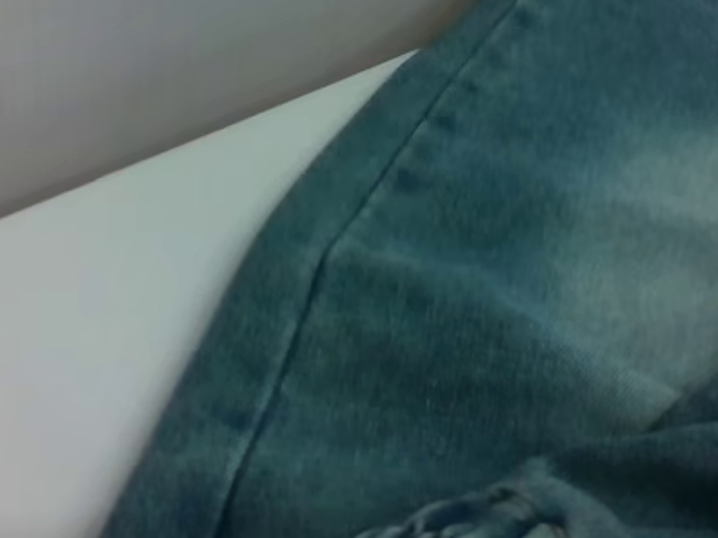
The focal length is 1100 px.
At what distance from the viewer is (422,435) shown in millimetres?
252

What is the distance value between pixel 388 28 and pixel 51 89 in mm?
126

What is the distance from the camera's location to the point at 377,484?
24.3 cm

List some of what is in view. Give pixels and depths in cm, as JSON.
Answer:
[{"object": "denim", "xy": [582, 242], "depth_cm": 29.7}]

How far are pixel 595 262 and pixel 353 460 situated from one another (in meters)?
0.090

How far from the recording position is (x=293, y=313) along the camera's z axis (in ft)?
0.872

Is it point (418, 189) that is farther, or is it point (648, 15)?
point (648, 15)

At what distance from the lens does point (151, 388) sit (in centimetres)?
25.2

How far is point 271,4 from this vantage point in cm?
31.1

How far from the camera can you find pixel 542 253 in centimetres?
29.2

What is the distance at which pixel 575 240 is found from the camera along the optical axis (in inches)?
11.70

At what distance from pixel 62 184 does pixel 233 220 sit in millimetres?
56

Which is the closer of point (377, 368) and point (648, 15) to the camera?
point (377, 368)

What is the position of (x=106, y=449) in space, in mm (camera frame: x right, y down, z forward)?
(-55, 39, 241)

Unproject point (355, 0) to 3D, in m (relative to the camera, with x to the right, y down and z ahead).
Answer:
(-0.001, -0.083, 0.338)

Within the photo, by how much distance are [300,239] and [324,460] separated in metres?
0.062

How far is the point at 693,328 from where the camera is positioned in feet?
0.938
